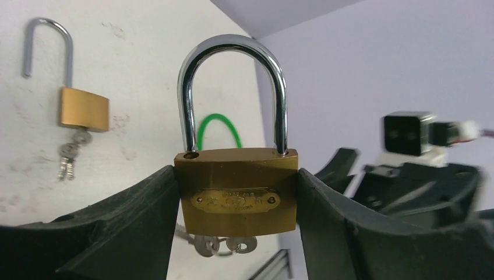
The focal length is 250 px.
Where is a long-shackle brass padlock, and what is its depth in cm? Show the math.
Pixel: (237, 182)
Edge pixels: (236, 35), (236, 236)
Apparent size = 236 - 35 = 201 px
Real size ≈ 10.5 cm
Distance from the camera = focal length × real size / apparent size = 250 × 10.5 / 201 = 13.1 cm
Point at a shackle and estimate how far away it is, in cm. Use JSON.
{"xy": [229, 42], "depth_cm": 11.9}
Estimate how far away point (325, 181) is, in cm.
23.5
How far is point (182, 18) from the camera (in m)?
0.53
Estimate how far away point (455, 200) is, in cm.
17.4
